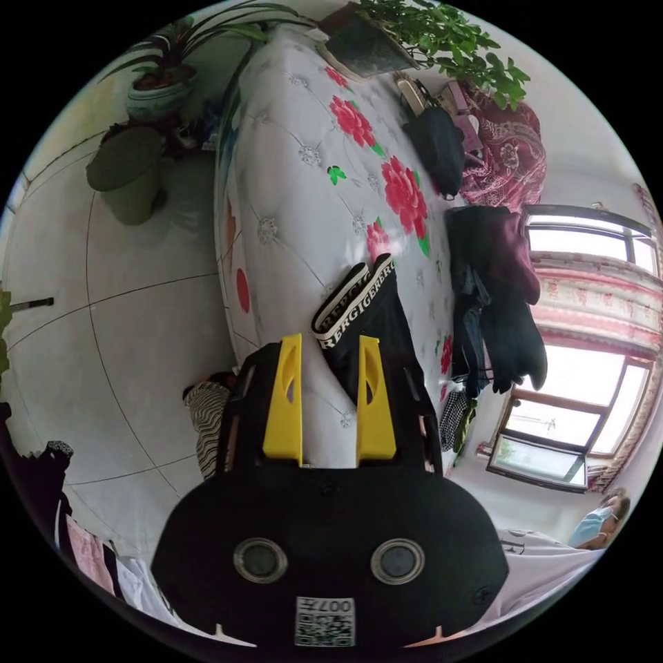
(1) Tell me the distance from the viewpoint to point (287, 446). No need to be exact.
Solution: 62 millimeters
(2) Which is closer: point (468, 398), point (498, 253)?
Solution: point (498, 253)
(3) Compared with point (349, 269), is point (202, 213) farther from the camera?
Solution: yes
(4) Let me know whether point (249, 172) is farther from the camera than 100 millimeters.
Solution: yes
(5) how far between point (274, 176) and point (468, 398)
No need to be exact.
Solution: 866 millimeters
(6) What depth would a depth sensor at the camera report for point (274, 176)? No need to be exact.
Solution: 163 millimeters
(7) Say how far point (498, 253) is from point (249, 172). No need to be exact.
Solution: 618 millimeters
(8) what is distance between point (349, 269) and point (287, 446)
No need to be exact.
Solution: 209 millimeters
